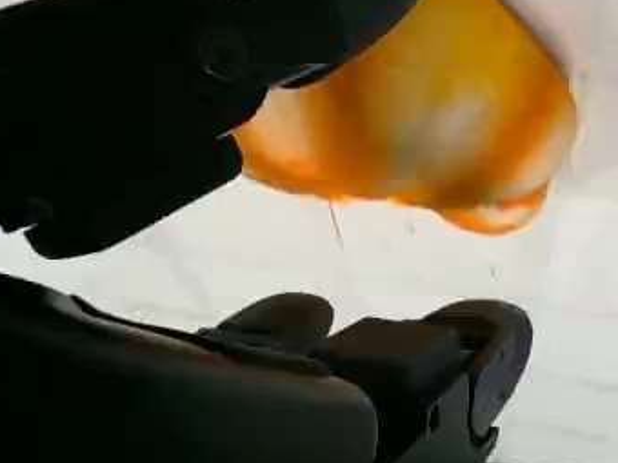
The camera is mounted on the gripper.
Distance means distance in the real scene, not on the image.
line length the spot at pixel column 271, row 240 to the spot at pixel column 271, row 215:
0.8 in.
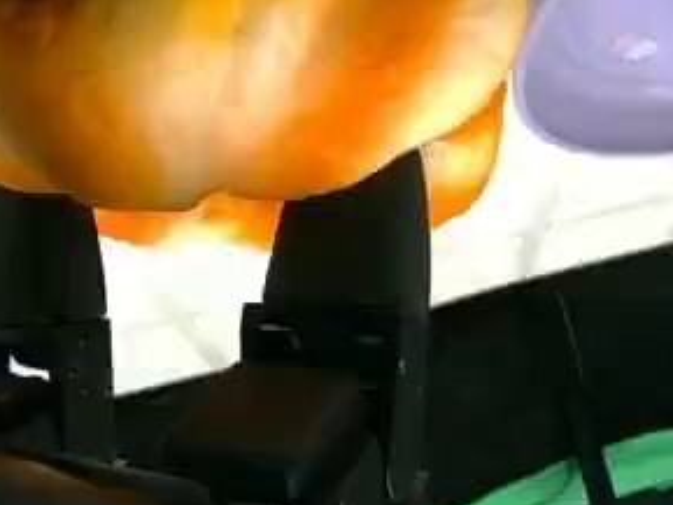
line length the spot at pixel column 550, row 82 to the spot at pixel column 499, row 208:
5.1 in.
